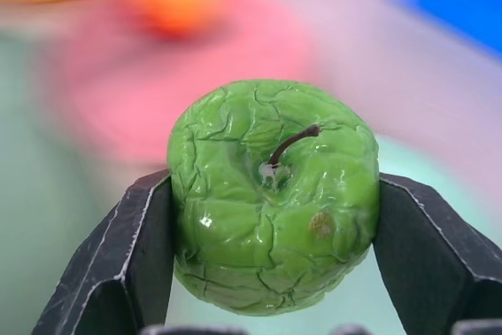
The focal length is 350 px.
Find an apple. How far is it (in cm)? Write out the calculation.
Pixel: (274, 165)
Edge pixels: (273, 80), (273, 314)
Apparent size = 314 - 80 = 234 px
Physical size ≈ 6.5 cm
Distance = focal length × physical size / apparent size = 350 × 6.5 / 234 = 9.7 cm
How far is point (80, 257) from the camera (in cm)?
6.2
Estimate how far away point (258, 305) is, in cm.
8.7
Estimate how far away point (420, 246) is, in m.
0.070
